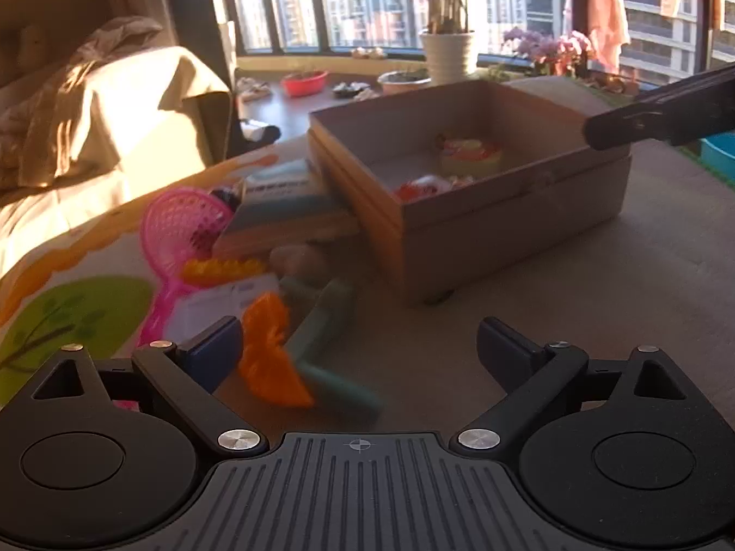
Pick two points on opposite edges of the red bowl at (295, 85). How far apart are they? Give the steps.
True span ≈ 31.1 cm
Opposite edges: (283, 87), (326, 82)
Apparent span = √((326 - 283)² + (87 - 82)²) = 43 px
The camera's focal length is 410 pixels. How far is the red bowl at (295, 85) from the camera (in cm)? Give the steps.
Depth = focal length · true span / apparent span = 410 · 31.1 / 43 = 296.5 cm
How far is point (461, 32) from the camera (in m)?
1.905
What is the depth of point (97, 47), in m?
0.832
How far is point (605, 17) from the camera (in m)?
1.623
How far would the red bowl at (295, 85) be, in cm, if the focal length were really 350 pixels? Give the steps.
Depth = focal length · true span / apparent span = 350 · 31.1 / 43 = 253.1 cm
